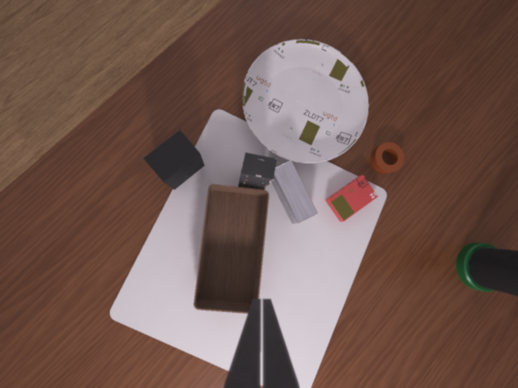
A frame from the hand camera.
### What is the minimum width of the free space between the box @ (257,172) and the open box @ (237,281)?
0.6 cm.

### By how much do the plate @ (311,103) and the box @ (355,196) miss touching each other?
5.3 cm.

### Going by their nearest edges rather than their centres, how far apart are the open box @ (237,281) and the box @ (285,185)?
2.5 cm.

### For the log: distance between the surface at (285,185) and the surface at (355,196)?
13.9 cm.

